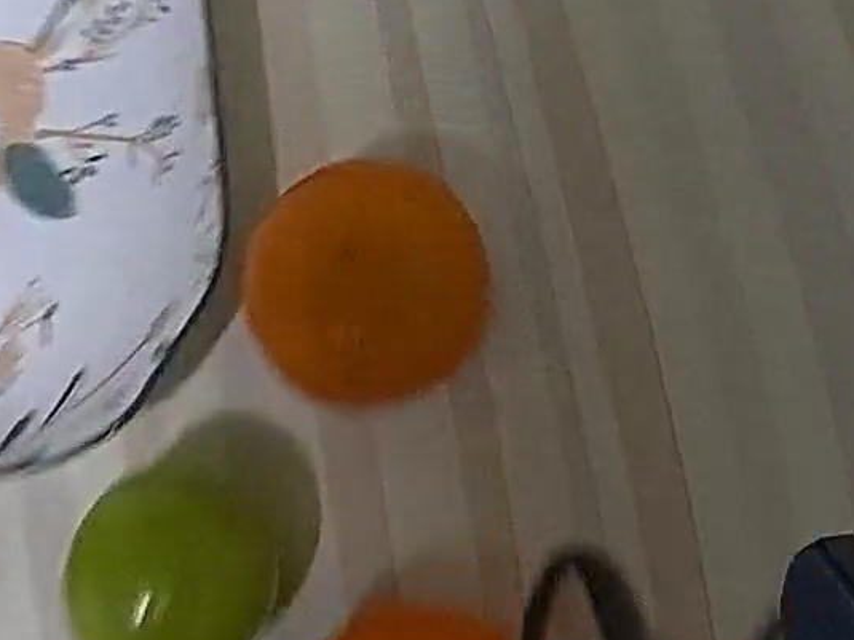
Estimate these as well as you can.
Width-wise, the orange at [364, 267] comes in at 64 millimetres.
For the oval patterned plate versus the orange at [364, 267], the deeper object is the oval patterned plate.
